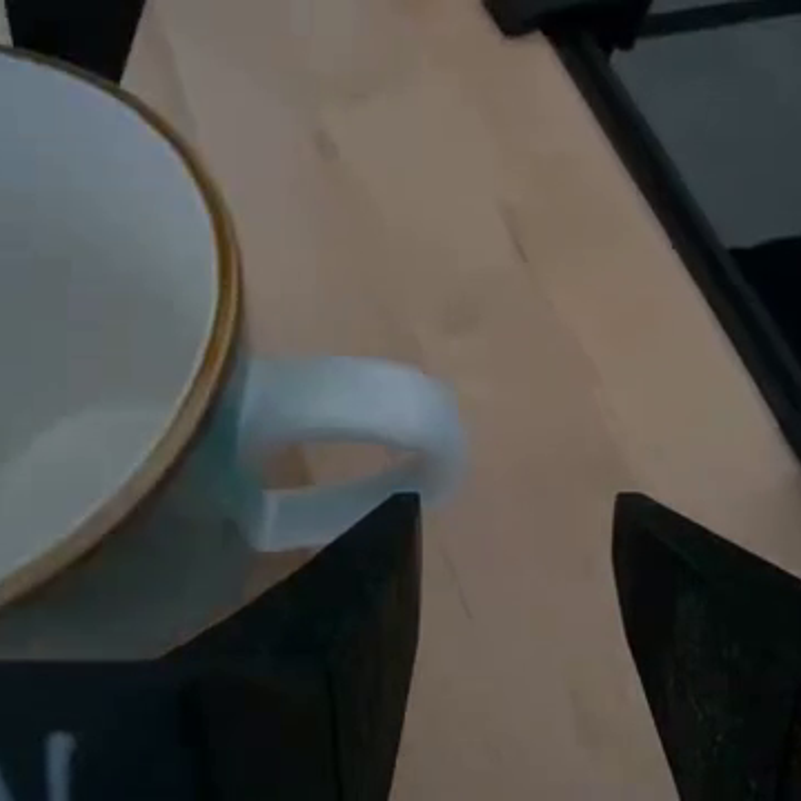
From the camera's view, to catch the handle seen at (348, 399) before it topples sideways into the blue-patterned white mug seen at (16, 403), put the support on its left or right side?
Left
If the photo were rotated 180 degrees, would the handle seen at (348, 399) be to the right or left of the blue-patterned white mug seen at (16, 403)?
Left
